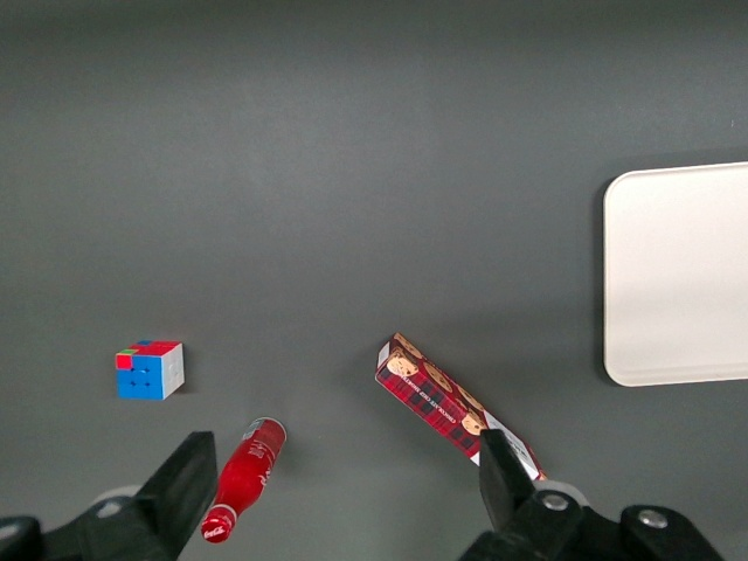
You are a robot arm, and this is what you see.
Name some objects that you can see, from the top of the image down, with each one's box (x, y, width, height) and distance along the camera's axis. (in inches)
white tray: [604, 162, 144, 224], 21.5 in
red cookie box: [375, 333, 170, 147], 19.6 in
rubik's cube: [116, 340, 69, 60], 21.0 in
red coca-cola bottle: [201, 417, 85, 126], 18.5 in

